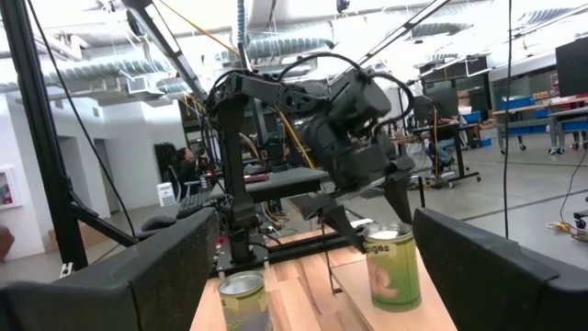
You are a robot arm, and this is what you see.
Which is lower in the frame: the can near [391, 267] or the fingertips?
The can near [391, 267].
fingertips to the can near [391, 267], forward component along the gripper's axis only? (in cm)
Approx. 22.0 cm.
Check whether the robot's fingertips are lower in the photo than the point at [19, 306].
No.
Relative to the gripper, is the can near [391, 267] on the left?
no
